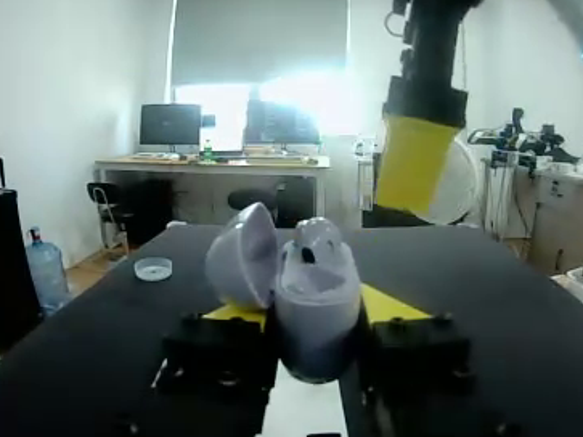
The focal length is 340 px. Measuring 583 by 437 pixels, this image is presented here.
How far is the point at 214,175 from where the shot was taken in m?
2.667

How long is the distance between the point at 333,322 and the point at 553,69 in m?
3.521

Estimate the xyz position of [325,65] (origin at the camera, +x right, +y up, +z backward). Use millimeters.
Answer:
(274, 1272, -2601)

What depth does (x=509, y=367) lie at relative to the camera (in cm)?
25.3

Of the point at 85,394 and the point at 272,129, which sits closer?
the point at 85,394

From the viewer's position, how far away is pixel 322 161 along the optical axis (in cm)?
227.0

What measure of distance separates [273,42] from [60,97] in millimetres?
1794

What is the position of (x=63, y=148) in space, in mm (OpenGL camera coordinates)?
(-1579, 401, -1906)

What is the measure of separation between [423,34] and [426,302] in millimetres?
363

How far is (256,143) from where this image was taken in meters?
2.425

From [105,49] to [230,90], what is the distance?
115.7cm

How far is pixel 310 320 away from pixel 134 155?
110.18 inches

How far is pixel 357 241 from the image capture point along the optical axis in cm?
64.0

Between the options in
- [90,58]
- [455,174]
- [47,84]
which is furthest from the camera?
[90,58]

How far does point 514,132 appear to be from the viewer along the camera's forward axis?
1861 millimetres

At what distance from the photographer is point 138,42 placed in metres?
2.568

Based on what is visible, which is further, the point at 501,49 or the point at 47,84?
the point at 501,49

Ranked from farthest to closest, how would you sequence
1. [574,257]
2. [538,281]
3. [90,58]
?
[90,58] > [574,257] > [538,281]

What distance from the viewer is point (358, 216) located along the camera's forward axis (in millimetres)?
2684

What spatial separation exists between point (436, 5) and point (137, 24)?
126.90 inches

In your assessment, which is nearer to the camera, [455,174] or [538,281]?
[538,281]

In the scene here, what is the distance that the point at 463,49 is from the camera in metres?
2.442

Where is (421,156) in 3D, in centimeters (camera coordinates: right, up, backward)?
(5.0, 2.3, -12.1)
